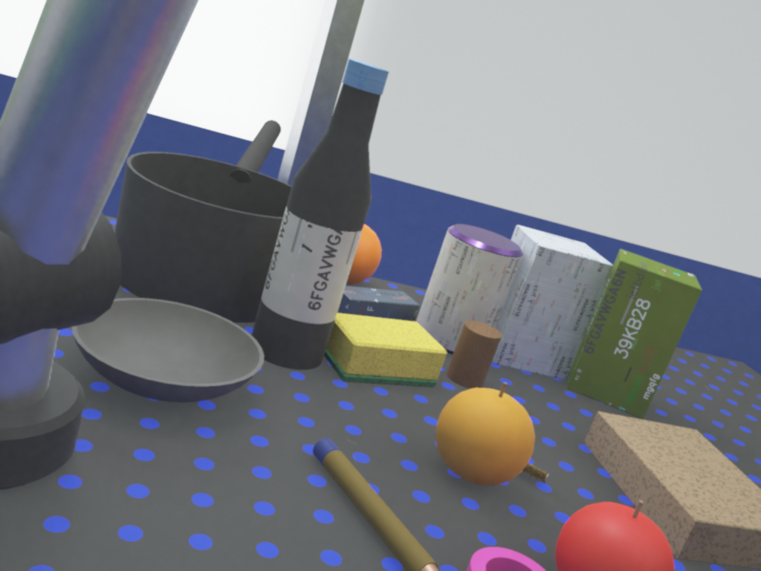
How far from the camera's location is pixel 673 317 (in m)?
0.68

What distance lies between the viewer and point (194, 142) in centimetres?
442.6

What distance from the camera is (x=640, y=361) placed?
70.1 centimetres

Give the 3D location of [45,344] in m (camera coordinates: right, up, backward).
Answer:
(-0.163, -0.029, -0.374)

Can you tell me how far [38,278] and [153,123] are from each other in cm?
452.4

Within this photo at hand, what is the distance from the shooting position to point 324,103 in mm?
3250

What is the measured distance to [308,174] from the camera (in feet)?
1.81

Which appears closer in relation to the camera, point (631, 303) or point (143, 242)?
point (143, 242)

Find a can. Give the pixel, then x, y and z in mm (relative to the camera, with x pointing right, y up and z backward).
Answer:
(468,282), at (80, 2, -695)

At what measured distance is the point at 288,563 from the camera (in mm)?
383

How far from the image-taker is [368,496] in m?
0.43

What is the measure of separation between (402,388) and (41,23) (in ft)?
1.29

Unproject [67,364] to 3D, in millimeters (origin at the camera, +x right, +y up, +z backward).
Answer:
(-202, -51, -496)

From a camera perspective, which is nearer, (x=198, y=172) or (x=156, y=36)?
(x=156, y=36)

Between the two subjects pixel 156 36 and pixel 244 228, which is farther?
pixel 244 228

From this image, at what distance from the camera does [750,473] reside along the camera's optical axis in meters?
0.67

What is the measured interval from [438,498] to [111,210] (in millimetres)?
2595

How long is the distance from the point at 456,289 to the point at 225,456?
0.31m
